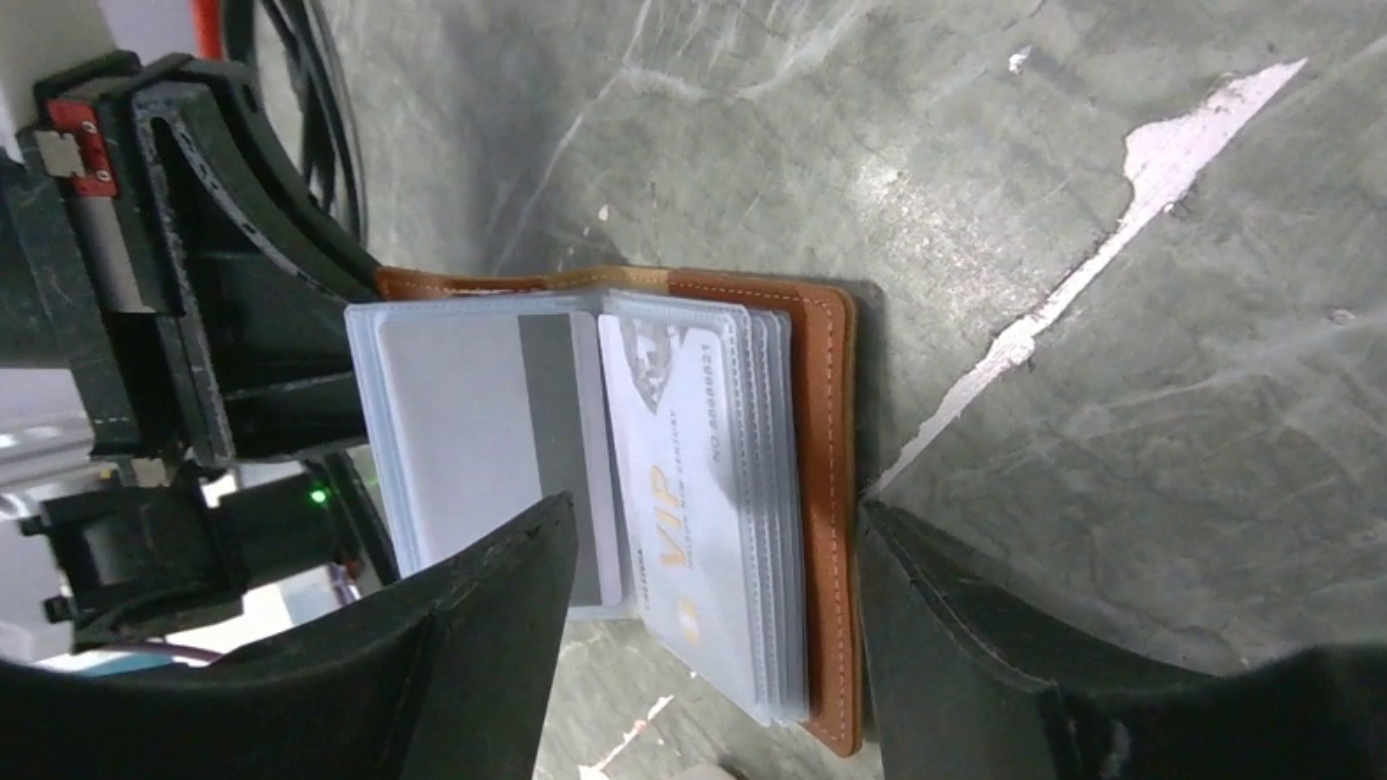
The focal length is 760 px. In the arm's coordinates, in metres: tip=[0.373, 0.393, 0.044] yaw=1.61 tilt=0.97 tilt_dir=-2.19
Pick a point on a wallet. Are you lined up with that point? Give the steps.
Wallet: at (817, 306)
Where the gripper would land if it went straight down: (753, 497)
Error right in the picture ≈ 0.008 m
Error up in the picture ≈ 0.039 m
Picture right, in the arm's axes = (cos(yaw), sin(yaw)) = (cos(1.61), sin(1.61)) = (-0.039, 0.999)
Picture up, in the arm's axes = (-sin(yaw), cos(yaw)) = (-0.999, -0.039)
Move = error right × picture right + error up × picture up = 0.008 × (-0.039, 0.999) + 0.039 × (-0.999, -0.039) = (-0.039, 0.006) m
Goal = tip + move = (0.373, 0.393) + (-0.039, 0.006) = (0.334, 0.399) m
Length of the move = √((-0.039)² + 0.006²) = 0.039 m
Lined up (within 0.02 m)? 0.039 ≥ 0.02, so no
